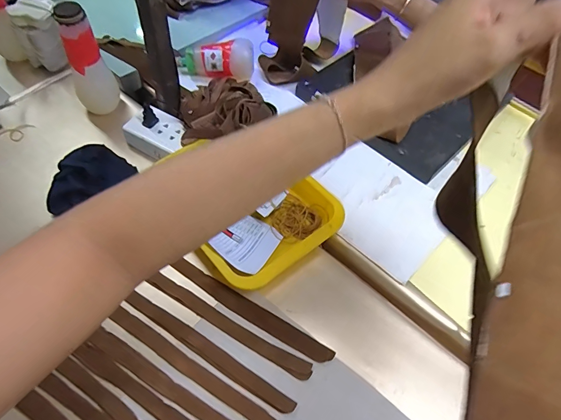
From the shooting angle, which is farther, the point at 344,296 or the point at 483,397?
the point at 344,296

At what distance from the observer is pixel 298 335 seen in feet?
1.508

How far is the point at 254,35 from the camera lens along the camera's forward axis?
0.821 meters

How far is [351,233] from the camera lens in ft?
1.806

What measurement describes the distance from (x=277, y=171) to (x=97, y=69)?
0.490 meters

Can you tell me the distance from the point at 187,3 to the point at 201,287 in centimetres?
61.0

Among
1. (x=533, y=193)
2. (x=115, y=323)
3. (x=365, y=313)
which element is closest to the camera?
(x=533, y=193)

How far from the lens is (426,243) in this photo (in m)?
0.544

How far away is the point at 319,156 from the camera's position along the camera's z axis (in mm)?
256

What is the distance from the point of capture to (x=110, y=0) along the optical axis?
0.898m

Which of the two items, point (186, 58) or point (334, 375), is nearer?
point (334, 375)

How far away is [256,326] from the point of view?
18.07 inches

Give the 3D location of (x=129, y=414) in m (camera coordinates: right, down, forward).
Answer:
(-0.170, 0.230, 0.376)

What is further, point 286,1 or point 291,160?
point 286,1

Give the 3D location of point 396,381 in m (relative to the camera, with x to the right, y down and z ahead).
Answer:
(0.142, 0.213, 0.440)

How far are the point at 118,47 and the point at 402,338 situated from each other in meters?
0.721

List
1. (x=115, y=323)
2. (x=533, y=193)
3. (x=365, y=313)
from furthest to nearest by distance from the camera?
(x=365, y=313), (x=115, y=323), (x=533, y=193)

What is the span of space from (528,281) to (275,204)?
13.78 inches

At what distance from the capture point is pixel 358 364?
0.448m

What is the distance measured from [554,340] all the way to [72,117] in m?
0.722

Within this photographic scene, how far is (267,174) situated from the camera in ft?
0.819

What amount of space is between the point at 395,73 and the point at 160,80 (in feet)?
1.463

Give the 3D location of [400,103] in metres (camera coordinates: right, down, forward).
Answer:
(0.074, -0.065, 0.242)
